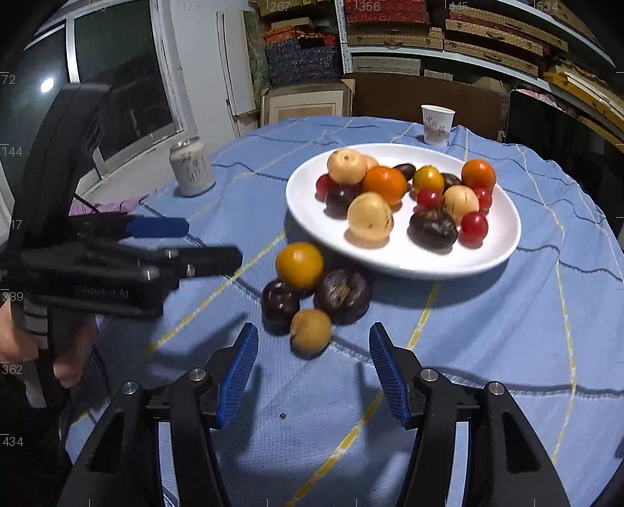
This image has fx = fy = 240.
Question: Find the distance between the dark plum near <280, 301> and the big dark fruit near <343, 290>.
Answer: about 1.7in

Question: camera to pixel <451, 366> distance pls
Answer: about 4.9in

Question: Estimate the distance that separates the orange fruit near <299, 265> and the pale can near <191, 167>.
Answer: about 10.9in

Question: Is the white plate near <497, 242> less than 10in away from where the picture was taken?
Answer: yes

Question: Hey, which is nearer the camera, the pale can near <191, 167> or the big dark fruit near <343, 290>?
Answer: the big dark fruit

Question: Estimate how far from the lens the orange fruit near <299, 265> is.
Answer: about 6.9in

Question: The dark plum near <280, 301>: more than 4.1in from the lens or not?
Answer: yes

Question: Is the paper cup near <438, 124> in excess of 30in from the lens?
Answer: no

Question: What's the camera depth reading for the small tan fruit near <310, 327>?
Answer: about 5.7in

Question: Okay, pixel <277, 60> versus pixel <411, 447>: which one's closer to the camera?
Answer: pixel <411, 447>

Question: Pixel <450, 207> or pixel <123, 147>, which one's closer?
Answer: pixel <450, 207>

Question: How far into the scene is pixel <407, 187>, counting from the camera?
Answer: about 10.8in

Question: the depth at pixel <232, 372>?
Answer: about 3.1in

